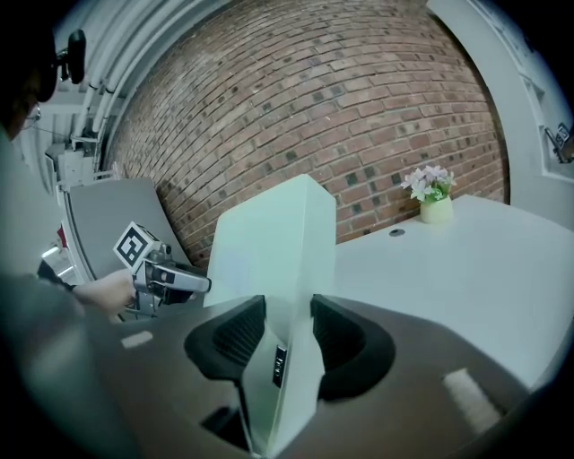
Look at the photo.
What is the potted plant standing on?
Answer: The white table
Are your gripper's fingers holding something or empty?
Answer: They are holding a pale, flat-sided object.
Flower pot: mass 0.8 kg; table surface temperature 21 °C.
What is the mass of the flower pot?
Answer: 0.8 kg
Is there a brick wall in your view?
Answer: Yes, there is a brick wall in the background.
I want to know how far the point located at [273, 243] is from the spot at pixel [261, 216]. Roughly is fine.
Answer: Around 0.04 metres
